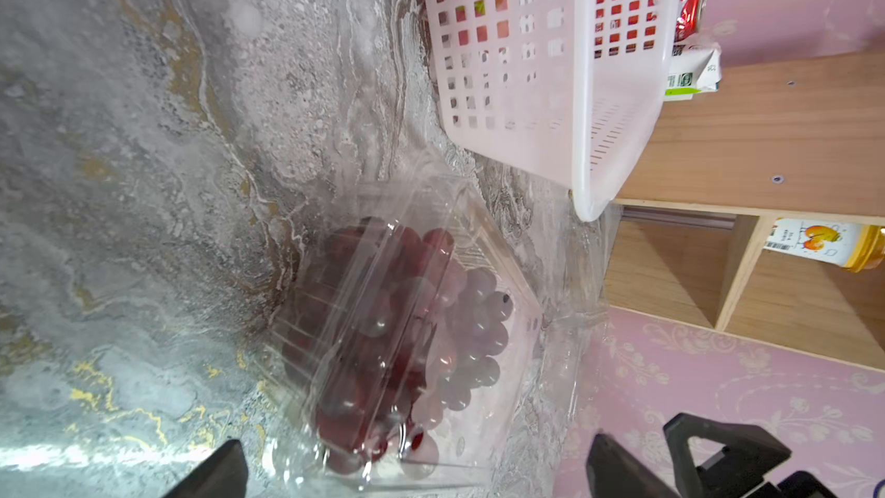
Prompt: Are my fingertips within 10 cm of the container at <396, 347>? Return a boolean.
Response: true

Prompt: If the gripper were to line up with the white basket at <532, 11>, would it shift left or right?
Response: right

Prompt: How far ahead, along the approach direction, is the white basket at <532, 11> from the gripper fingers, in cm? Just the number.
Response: 11.8

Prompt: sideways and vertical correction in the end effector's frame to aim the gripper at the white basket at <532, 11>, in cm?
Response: right: 4.9, up: 10.8

